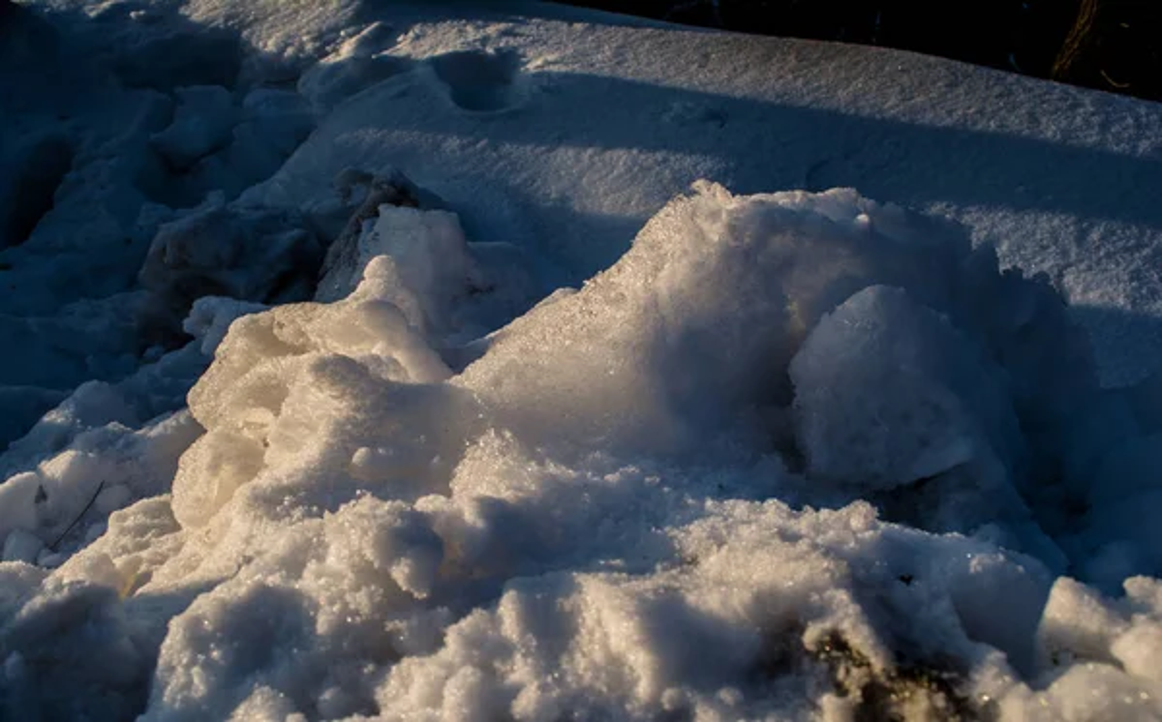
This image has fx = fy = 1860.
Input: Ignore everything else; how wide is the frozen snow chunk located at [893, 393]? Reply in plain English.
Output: About 0.5 feet across.
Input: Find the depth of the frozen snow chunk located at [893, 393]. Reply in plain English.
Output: 4.2 feet or so.
